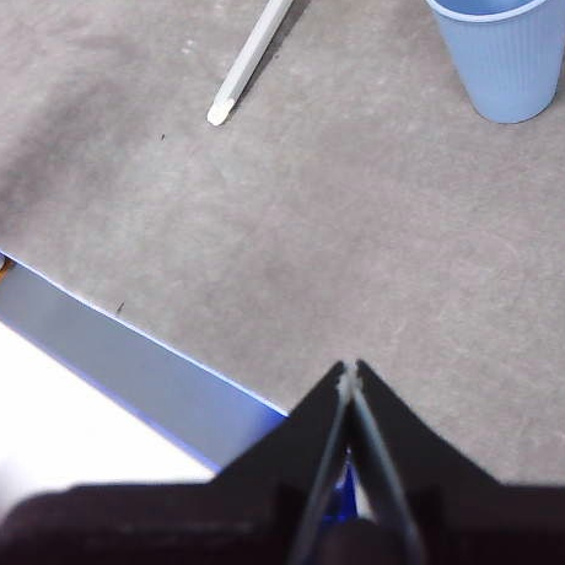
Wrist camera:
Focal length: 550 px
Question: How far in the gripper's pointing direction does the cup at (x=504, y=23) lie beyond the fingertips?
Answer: 19.3 centimeters

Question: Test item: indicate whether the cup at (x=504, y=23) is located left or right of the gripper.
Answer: right

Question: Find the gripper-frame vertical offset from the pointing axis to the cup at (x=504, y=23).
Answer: 8.6 centimeters up

